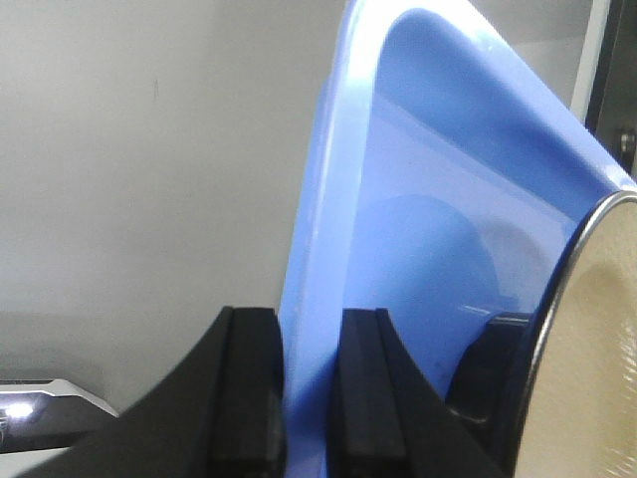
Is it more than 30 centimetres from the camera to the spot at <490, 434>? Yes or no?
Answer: no
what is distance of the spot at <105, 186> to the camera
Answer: 104.2 centimetres
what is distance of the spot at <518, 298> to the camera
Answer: 26.4 centimetres
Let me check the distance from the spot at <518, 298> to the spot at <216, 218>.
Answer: 93.7 centimetres
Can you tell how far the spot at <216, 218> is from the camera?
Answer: 114.3 centimetres
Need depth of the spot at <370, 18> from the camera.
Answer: 13.5 centimetres
